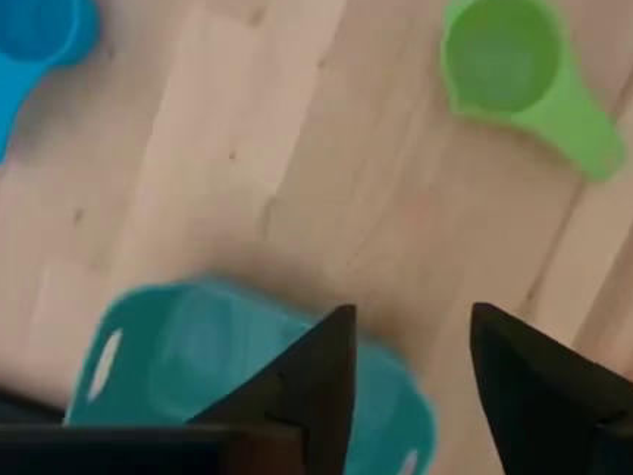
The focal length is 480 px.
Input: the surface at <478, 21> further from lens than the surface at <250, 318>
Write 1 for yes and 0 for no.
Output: 0
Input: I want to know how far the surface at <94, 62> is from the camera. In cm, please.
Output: 33.3
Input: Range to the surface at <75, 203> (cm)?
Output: 35.5
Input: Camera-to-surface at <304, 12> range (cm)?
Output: 31.0
